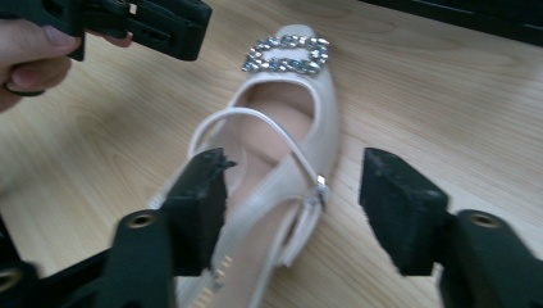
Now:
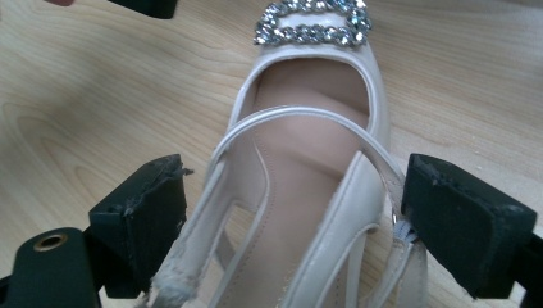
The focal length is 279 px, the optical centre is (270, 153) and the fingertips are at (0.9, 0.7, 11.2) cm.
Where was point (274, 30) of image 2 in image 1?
[257, 60]
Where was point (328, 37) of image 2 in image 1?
[290, 67]
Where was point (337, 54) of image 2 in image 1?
[296, 80]
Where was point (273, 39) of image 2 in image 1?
[254, 67]
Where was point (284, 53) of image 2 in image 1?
[261, 78]
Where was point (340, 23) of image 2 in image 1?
[304, 57]
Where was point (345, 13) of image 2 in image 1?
[310, 49]
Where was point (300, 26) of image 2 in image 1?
[273, 58]
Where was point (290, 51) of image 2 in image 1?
[264, 77]
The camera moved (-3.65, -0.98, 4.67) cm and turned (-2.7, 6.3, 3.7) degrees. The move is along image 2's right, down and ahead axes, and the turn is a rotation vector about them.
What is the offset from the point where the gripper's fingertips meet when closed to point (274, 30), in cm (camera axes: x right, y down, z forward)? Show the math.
Match in image 1: (257, 60)
Lens distortion: small
Without the rotation = (257, 60) rotated by (2.7, -6.3, -3.7) degrees = (219, 46)
Shift in x = 219 - 274 = -55 px
Pixels from centre = 219 - 270 = -51 px
Depth = (focal length * move right - pixels from centre * move ahead) / shift = (279 * (-3.65) - (-51) * 4.67) / (-55) = (-1018.35 - (-238.17)) / (-55) = -780.18 / (-55) = 14.2 cm
Right of the camera = (x - centre x) * depth / focal length = (274 - 270) * 14.2 / 279 = 0.2 cm
Down from the camera = (y - centre y) * depth / focal length = (30 - 153) * 14.2 / 279 = -6.3 cm
From the fingertips = (right, down, depth) - fingertips = (0.2, -6.3, 14.2) - (0.9, 0.7, 11.2) = (-0.7, -7.0, 3.0) cm
Between the fingers? no
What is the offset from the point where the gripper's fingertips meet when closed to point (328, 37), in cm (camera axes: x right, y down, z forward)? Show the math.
Match in image 1: (290, 67)
Lens distortion: small
Without the rotation = (290, 67) rotated by (2.7, -6.3, -3.7) degrees = (253, 52)
Shift in x = 253 - 328 = -75 px
Pixels from centre = 253 - 270 = -17 px
Depth = (focal length * move right - pixels from centre * move ahead) / shift = (279 * (-3.65) - (-17) * 4.67) / (-75) = (-1018.35 - (-79.39)) / (-75) = -938.96 / (-75) = 12.5 cm
Right of the camera = (x - centre x) * depth / focal length = (328 - 270) * 12.5 / 279 = 2.6 cm
Down from the camera = (y - centre y) * depth / focal length = (37 - 153) * 12.5 / 279 = -5.2 cm
From the fingertips = (right, down, depth) - fingertips = (2.6, -5.2, 12.5) - (0.9, 0.7, 11.2) = (1.7, -5.9, 1.3) cm
Between the fingers? no
